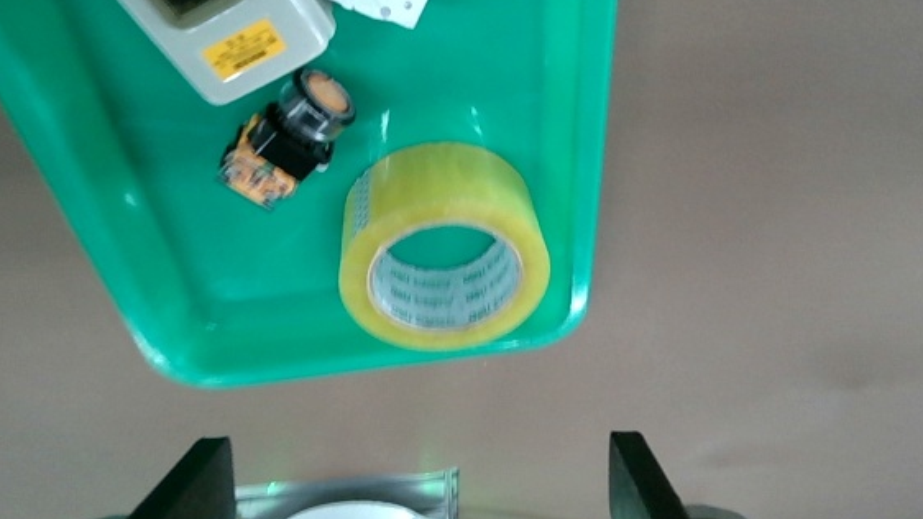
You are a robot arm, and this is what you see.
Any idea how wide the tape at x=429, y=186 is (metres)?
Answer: Width-wise, the tape at x=429, y=186 comes in at 0.10 m.
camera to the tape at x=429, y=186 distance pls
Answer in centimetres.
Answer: The tape at x=429, y=186 sits 31 cm from the camera.
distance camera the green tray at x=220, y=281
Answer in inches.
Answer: The z-distance from the camera to the green tray at x=220, y=281 is 15 in.
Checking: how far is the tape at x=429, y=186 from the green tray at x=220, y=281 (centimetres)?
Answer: The distance from the tape at x=429, y=186 to the green tray at x=220, y=281 is 16 cm.
